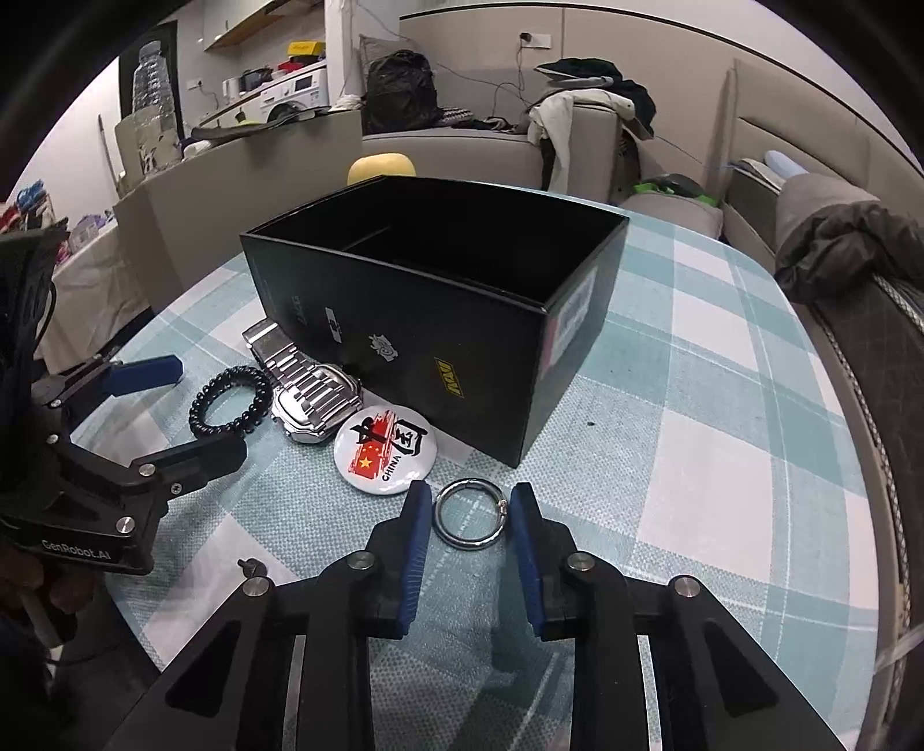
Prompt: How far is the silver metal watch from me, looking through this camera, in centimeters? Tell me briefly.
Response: Close to 14 cm.

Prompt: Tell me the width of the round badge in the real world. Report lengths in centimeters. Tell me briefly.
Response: Something like 4 cm.

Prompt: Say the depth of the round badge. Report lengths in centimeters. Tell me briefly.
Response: I'd say 14 cm.

